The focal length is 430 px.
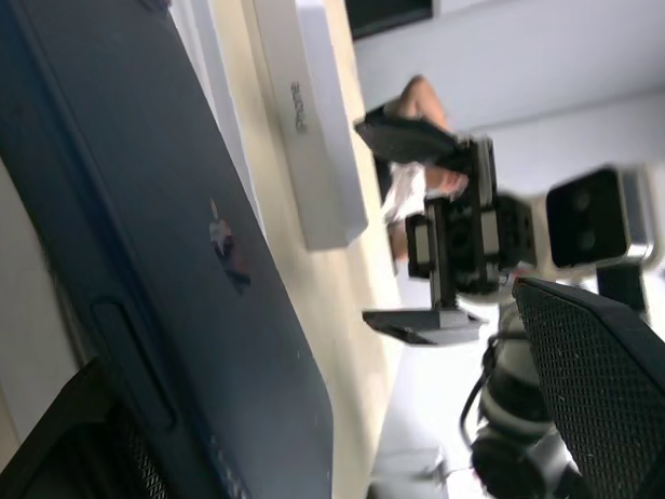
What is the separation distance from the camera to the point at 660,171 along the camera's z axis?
0.558 ft

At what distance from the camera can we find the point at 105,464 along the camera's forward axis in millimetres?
60

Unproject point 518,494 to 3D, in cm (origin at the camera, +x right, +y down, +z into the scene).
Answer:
(14.9, 19.6, 33.5)

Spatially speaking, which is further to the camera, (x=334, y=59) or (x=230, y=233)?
(x=334, y=59)

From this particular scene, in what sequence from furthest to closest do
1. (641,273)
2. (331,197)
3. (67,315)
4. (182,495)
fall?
1. (331,197)
2. (641,273)
3. (67,315)
4. (182,495)

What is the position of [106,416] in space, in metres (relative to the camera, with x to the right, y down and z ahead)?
(-0.032, 0.024, 0.060)

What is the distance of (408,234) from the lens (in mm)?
246

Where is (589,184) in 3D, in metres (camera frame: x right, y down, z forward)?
(0.112, -0.028, 0.183)

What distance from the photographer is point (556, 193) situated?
7.78 inches

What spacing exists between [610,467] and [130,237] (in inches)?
3.20

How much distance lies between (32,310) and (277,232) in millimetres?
159

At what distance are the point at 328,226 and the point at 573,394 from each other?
0.236 metres

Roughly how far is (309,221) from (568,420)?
0.758ft

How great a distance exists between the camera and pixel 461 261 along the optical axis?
0.215m

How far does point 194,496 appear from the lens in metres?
0.064

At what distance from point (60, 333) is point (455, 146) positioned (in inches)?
7.23

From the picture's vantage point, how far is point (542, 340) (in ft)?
0.284

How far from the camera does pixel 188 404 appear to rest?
0.063m

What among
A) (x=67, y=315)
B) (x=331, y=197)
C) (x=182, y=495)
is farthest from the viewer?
(x=331, y=197)

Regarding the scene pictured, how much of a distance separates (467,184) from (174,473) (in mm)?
195

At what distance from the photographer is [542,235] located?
20.2 cm

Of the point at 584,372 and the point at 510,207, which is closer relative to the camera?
the point at 584,372

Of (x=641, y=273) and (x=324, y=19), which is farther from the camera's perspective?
(x=324, y=19)
